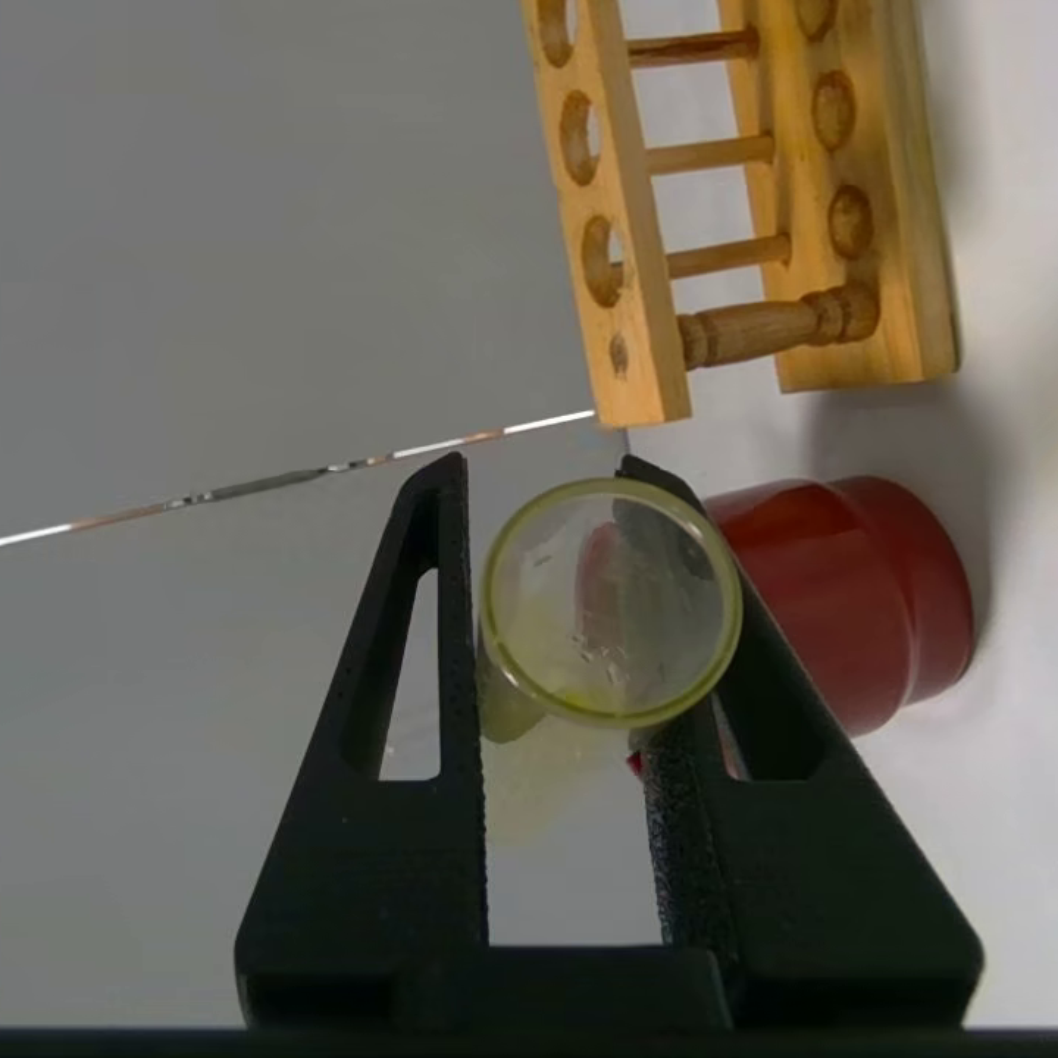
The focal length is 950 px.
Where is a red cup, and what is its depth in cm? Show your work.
Position in the image: (841, 545)
Edges: (801, 480), (931, 693)
Size in the image = √((931 − 801)² + (693 − 480)²) = 250 px
Real size ≈ 6.9 cm
Depth = focal length × real size / size in the image = 950 × 6.9 / 250 = 26.2 cm
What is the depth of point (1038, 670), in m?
0.247
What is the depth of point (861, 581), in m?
0.253
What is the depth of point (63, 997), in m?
0.424
